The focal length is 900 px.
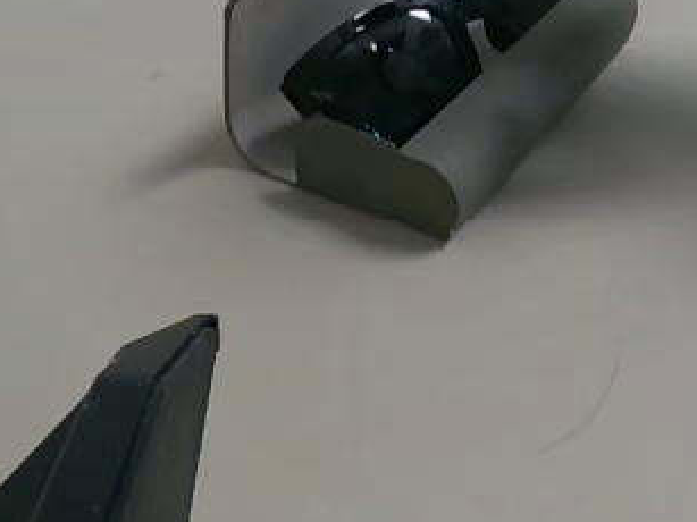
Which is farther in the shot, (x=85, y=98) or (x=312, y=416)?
(x=85, y=98)

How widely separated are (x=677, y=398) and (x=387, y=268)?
0.087 m

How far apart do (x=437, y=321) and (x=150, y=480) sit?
0.502ft

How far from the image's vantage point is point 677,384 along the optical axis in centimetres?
22.0

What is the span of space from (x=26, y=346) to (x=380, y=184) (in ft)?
0.349

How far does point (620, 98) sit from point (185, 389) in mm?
259

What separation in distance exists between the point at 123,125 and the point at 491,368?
0.162 m

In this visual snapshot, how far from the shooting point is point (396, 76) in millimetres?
290

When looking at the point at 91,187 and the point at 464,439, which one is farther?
the point at 91,187

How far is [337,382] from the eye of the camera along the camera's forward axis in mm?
223

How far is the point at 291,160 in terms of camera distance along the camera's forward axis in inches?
11.53

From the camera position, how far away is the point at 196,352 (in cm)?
11.4

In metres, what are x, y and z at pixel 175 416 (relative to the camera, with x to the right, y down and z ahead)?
(-0.020, 0.018, 0.104)

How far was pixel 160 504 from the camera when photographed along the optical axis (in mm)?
97

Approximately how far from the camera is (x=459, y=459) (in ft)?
0.670

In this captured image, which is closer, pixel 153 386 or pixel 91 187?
pixel 153 386

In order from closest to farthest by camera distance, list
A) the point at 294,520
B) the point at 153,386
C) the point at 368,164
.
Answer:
the point at 153,386, the point at 294,520, the point at 368,164

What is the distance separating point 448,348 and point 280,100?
0.384 ft

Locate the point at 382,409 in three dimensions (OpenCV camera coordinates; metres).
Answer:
(0.008, 0.037, 0.216)

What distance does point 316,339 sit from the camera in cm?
23.5

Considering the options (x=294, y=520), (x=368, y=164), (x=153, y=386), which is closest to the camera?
(x=153, y=386)

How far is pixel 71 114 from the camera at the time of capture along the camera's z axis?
0.320 metres

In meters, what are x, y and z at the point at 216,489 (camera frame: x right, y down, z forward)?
(-0.030, 0.052, 0.199)
